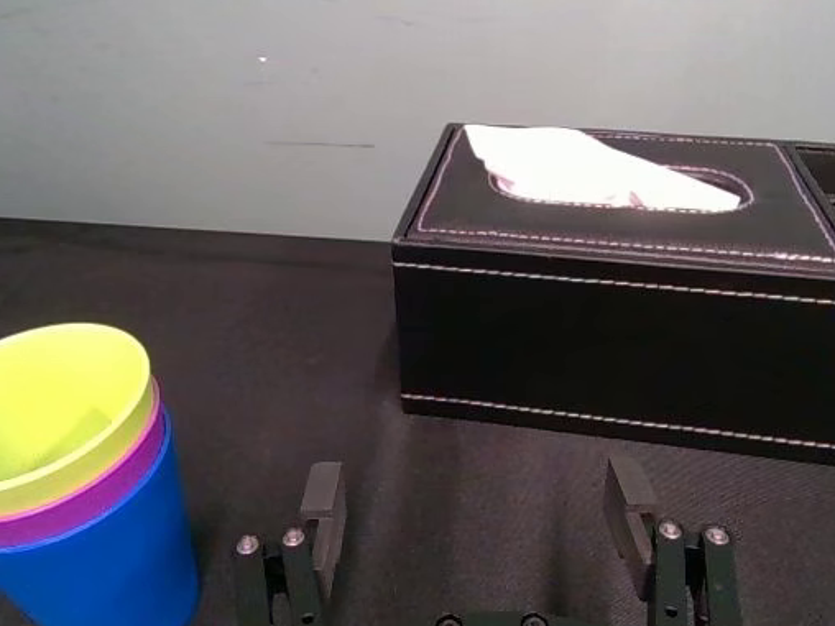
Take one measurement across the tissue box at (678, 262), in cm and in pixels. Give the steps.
Actual span ≈ 15.0 cm
Edges: (667, 441), (687, 136)
Span in pixels = sqrt((687 - 667)^2 + (441 - 136)^2) = 306 px
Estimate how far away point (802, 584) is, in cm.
23.4
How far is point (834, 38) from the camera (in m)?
0.538
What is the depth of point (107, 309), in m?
0.381
